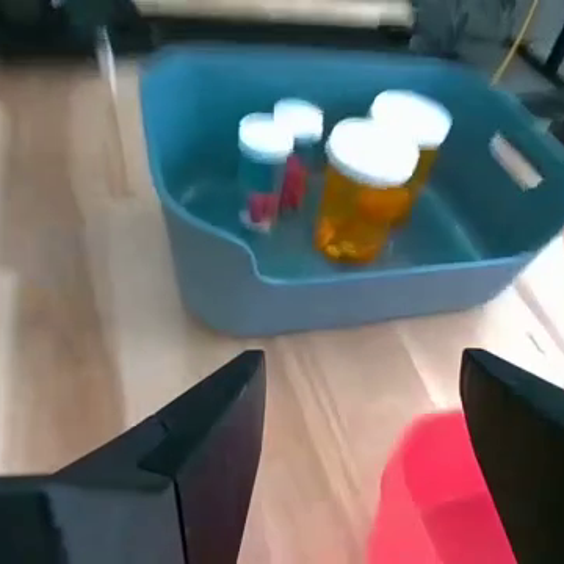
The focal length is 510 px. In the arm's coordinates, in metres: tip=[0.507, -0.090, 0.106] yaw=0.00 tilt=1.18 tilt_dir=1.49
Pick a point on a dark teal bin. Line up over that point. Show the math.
Dark teal bin: at (351, 300)
Going straight down, the gripper lands at: (298, 550)
Error right in the image ≈ 0.016 m
Error up in the image ≈ 0.096 m
Image right, in the arm's axes = (cos(yaw), sin(yaw)) = (cos(0.00), sin(0.00)) = (1.000, 0.000)
Image up, in the arm's axes = (-sin(yaw), cos(yaw)) = (0.000, 1.000)
Move = error right × image right + error up × image up = 0.016 × (1.000, 0.000) + 0.096 × (0.000, 1.000) = (0.016, 0.096) m
New position = tip + move = (0.507, -0.090) + (0.016, 0.096) = (0.523, 0.006) m
Length of the move = √(0.016² + 0.096²) = 0.097 m
Already lined up (within 0.02 m)? 0.097 ≥ 0.02, so no
